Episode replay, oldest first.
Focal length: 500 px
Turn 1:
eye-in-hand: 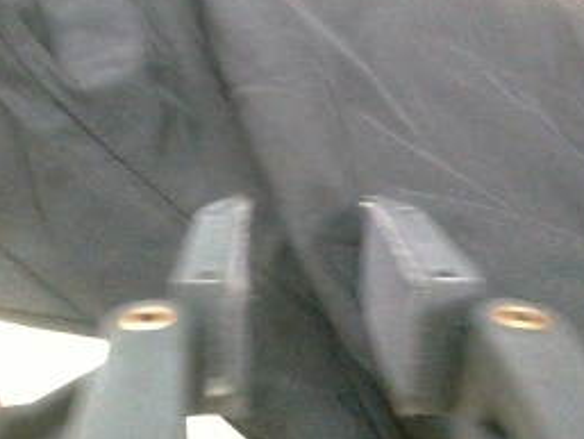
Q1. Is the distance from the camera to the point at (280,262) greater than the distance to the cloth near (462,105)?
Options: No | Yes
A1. No

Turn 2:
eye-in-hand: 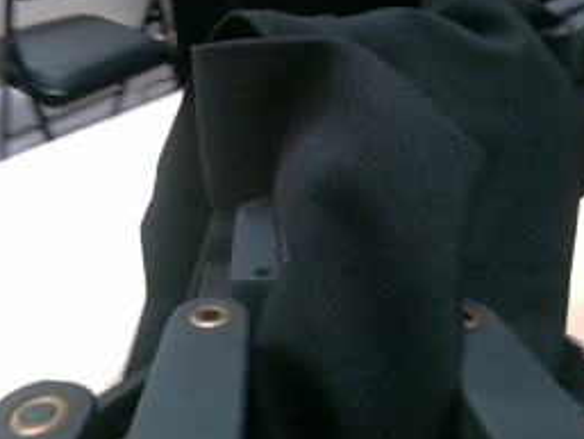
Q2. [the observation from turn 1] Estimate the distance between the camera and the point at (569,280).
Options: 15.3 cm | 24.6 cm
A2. 15.3 cm

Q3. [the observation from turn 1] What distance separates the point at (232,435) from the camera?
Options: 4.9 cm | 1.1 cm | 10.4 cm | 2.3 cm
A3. 10.4 cm

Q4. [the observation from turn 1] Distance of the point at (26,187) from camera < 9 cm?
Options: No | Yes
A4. No

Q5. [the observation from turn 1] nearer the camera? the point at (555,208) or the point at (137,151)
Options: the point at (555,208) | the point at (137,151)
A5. the point at (137,151)

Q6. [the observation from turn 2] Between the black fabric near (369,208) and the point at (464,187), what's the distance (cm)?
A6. 1.4 cm

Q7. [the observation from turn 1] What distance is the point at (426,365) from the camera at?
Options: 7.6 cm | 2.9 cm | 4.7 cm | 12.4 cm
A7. 7.6 cm

